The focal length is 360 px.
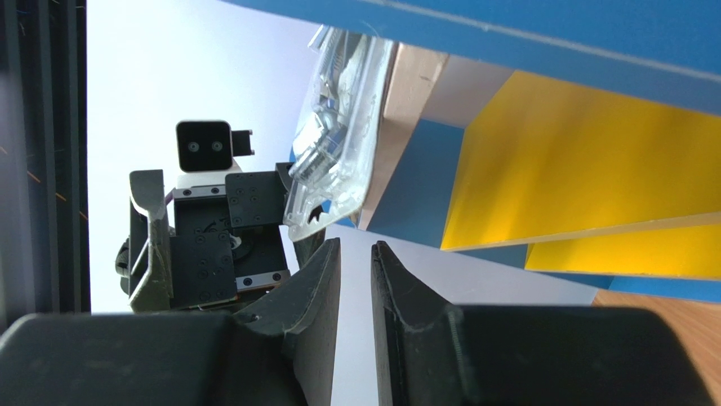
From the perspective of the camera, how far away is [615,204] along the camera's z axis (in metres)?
0.193

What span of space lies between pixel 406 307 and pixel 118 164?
74.9cm

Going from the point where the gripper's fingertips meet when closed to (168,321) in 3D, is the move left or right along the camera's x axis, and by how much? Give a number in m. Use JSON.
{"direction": "left", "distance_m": 0.017}

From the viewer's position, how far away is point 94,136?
653 millimetres

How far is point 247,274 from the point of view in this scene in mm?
260

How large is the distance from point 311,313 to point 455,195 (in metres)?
0.491

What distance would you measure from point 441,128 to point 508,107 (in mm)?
179

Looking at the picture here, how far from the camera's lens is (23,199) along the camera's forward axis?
1813 mm

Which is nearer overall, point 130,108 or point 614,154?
point 614,154

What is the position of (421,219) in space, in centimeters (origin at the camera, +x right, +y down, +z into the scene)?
(10.2, 2.8, 56.7)

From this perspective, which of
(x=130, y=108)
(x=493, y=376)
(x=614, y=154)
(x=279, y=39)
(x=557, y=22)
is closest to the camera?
(x=493, y=376)

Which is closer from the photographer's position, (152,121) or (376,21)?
(376,21)

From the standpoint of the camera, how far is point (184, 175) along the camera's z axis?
11.42 inches

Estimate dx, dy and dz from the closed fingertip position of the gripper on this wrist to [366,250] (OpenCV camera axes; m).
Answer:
(0.020, 0.074, 0.527)

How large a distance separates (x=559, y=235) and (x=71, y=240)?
8.322 feet

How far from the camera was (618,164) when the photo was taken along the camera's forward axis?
0.199m

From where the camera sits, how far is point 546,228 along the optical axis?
0.259m

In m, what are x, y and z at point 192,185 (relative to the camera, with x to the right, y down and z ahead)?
(-0.128, -0.013, 0.284)

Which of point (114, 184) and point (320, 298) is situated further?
point (114, 184)

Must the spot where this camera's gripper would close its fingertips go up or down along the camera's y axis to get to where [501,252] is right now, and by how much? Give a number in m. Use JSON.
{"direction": "down", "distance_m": 0.062}

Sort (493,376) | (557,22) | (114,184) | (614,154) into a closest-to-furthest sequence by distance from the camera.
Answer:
(493,376) < (557,22) < (614,154) < (114,184)

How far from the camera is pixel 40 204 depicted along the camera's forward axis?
1892mm

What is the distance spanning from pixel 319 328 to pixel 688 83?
0.303 ft

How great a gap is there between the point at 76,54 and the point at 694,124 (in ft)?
8.122

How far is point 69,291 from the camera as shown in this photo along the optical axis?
211.6 centimetres

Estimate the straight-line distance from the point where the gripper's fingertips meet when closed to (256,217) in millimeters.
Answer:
143

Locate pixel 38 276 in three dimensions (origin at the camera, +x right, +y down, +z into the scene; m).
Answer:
(-1.717, 0.402, 1.946)
